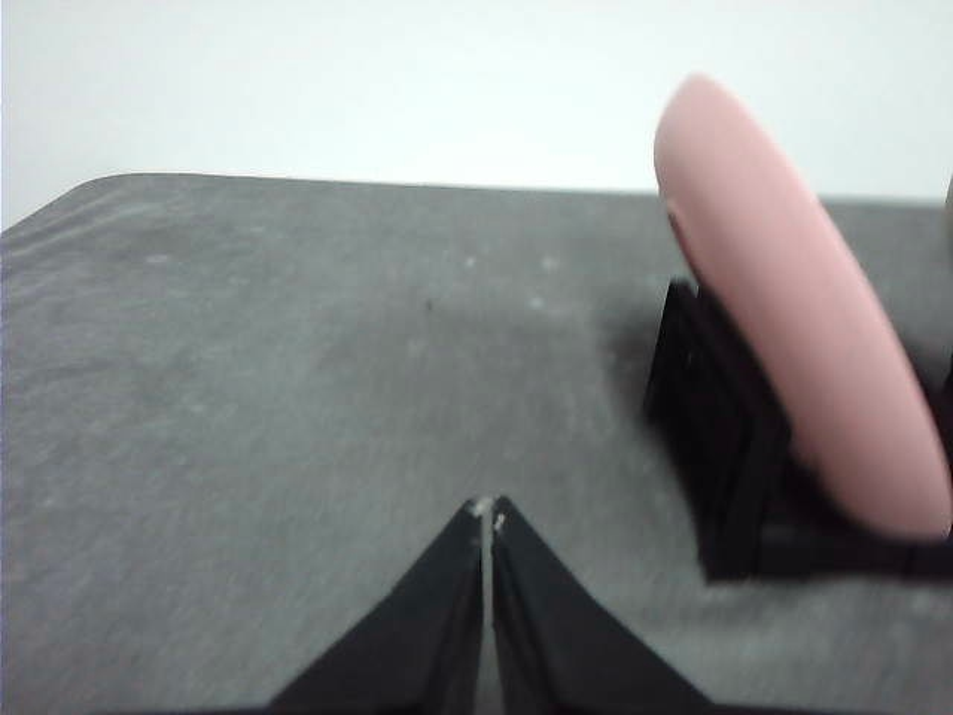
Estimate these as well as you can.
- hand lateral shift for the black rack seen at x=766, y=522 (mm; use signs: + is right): 110
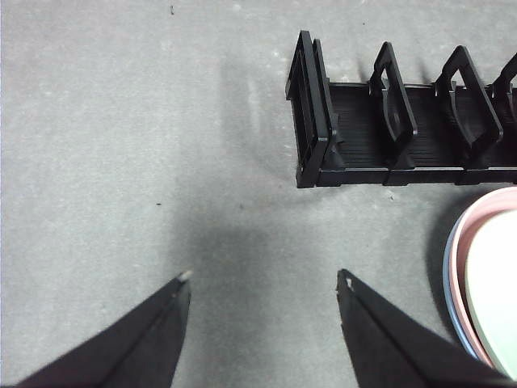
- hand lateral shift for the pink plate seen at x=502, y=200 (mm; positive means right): 215
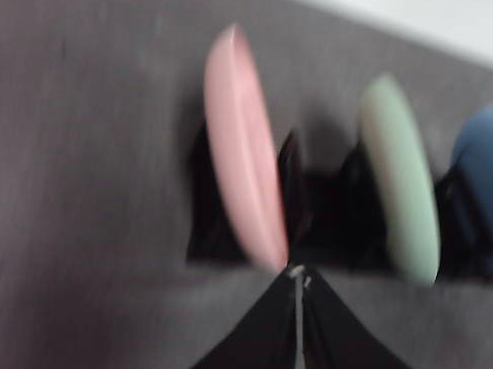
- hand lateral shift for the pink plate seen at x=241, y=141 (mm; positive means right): -36
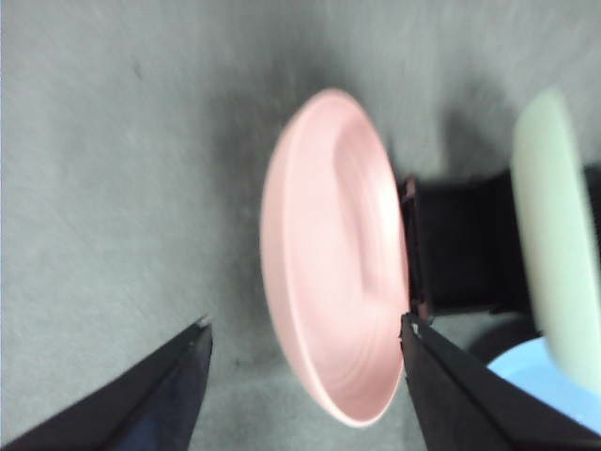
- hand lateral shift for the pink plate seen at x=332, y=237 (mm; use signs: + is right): 17
